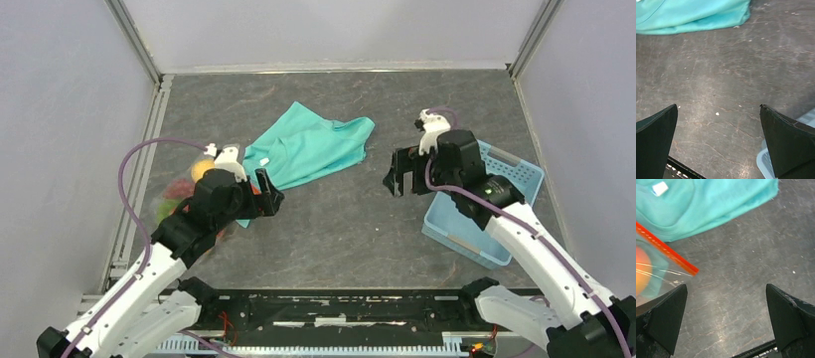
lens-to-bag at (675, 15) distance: 13.5 inches.
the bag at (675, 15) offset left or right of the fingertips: Left by 4.1 inches.
